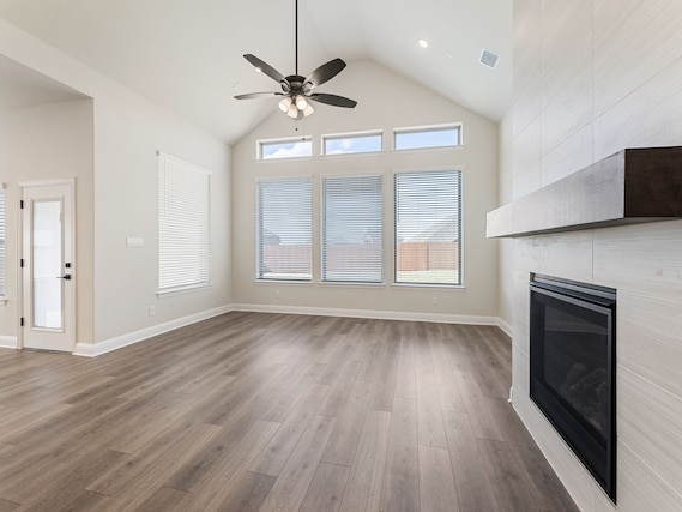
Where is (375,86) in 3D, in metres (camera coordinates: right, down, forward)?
(0.64, -3.16, 6.16)

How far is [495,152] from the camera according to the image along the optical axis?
5636 millimetres

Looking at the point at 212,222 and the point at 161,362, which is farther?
the point at 212,222

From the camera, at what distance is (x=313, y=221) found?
6.54 m

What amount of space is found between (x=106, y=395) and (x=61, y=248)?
7.86ft

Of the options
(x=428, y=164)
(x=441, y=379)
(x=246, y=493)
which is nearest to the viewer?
(x=246, y=493)

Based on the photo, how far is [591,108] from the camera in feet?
4.89

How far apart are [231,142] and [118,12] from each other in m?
3.28

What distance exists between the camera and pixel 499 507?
1647 millimetres

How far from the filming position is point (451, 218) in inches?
232

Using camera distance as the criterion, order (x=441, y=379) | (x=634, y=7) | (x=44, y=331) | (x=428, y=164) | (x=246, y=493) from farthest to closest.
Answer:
1. (x=428, y=164)
2. (x=44, y=331)
3. (x=441, y=379)
4. (x=246, y=493)
5. (x=634, y=7)

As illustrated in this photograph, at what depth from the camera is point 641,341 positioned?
1164mm

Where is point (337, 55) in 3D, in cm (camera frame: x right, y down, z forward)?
(-8, -372, 611)

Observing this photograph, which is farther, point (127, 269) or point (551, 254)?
point (127, 269)

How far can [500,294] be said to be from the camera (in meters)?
5.54

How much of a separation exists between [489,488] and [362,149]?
5.62 metres

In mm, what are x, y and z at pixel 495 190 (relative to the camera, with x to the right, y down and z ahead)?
(2617, -1122, 5632)

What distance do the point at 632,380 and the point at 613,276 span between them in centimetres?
40

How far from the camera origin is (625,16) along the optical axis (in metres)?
1.24

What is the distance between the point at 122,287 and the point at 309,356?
276 cm

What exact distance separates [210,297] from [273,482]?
503cm

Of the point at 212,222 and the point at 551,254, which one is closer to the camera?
the point at 551,254

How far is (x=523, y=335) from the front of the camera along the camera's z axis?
8.04 feet
